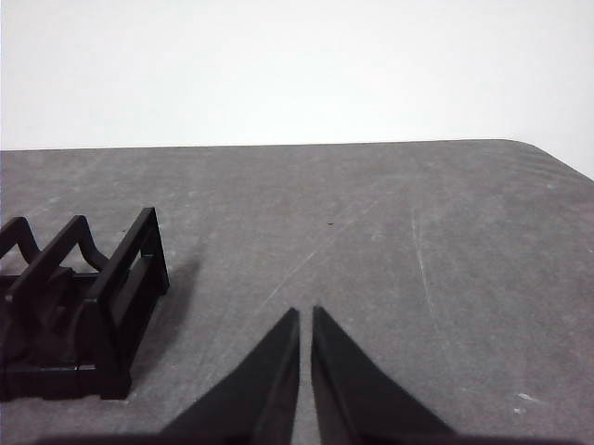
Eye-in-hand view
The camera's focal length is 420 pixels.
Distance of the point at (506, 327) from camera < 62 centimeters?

yep

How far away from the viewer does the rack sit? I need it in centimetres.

23.2 centimeters

